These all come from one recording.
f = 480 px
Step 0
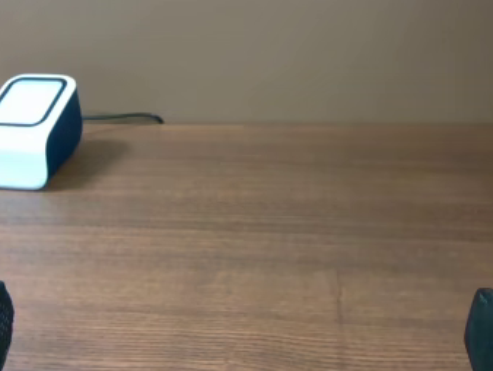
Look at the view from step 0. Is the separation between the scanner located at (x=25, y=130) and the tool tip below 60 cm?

yes

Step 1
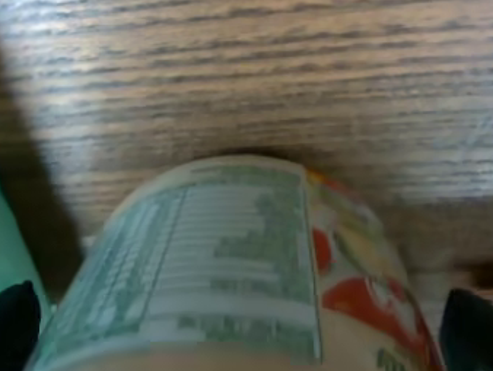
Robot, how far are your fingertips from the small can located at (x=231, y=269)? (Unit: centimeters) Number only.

3.4

